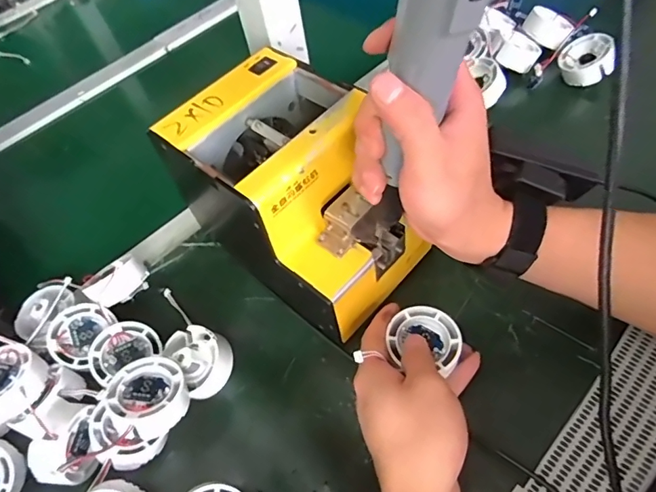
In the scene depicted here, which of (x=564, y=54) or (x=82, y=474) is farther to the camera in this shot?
(x=564, y=54)

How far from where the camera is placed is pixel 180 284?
44.3cm

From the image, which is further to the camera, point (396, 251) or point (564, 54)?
point (564, 54)

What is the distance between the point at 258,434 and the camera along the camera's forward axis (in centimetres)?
35.7

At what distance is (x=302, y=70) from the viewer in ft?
1.219

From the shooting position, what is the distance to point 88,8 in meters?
0.905

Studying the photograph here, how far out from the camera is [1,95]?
917 millimetres

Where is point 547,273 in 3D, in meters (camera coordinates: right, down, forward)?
(0.148, 0.018, 0.313)

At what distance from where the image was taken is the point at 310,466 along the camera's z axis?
1.087 feet

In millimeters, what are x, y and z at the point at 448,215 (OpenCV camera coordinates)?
(66, -17, 255)

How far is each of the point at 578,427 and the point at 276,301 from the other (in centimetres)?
24.9

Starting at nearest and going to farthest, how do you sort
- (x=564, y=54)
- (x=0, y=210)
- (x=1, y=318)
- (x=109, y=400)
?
(x=109, y=400) < (x=1, y=318) < (x=564, y=54) < (x=0, y=210)

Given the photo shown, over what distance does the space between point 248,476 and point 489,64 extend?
0.464 meters

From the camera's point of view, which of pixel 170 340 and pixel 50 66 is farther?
pixel 50 66

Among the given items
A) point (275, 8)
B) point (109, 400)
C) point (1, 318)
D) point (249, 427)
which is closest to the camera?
point (109, 400)

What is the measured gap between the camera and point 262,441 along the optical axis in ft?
1.160

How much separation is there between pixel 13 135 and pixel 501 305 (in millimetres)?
658

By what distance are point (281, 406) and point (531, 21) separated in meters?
0.515

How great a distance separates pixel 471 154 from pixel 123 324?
30.4cm

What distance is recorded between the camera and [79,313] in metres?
0.400

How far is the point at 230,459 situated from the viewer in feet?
1.151

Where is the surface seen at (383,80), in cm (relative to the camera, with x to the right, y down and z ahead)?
(2.7, -8.1, 22.9)

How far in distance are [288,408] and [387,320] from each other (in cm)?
10.4
